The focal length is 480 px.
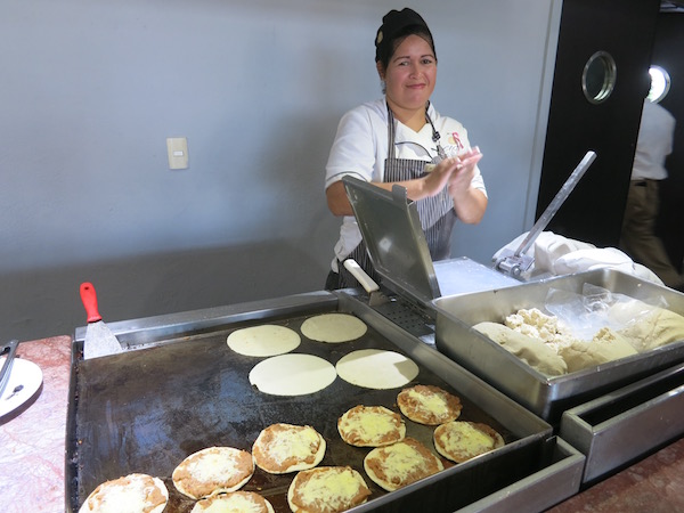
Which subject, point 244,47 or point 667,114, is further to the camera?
point 667,114

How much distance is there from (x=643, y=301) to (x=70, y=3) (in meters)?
2.34

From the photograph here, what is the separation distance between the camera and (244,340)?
139 cm

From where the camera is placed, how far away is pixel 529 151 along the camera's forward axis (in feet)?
10.7

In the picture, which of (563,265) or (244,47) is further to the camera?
(244,47)

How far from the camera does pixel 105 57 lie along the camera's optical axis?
203 centimetres

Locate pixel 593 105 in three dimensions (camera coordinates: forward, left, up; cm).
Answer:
(335, -175, 105)

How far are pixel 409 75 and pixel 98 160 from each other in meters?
1.40

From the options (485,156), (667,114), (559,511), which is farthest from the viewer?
(667,114)

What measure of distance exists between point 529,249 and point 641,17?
255 cm

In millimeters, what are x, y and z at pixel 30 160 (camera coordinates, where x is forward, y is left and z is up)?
(2023, 1315, 406)

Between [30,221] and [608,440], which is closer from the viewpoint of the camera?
[608,440]

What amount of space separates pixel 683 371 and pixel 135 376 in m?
1.28

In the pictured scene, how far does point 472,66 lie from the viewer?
2.86 meters

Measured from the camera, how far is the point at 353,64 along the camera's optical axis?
252cm

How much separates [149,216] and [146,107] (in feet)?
1.63

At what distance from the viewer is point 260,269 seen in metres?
2.63

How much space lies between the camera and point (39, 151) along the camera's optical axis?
2.03m

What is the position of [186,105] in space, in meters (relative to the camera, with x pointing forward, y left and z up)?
(2.23, 0.72, 0.70)

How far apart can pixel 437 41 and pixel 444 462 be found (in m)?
2.37

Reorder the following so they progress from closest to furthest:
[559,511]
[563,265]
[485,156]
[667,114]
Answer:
[559,511], [563,265], [485,156], [667,114]

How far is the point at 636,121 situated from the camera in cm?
353

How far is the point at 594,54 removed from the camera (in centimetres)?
321
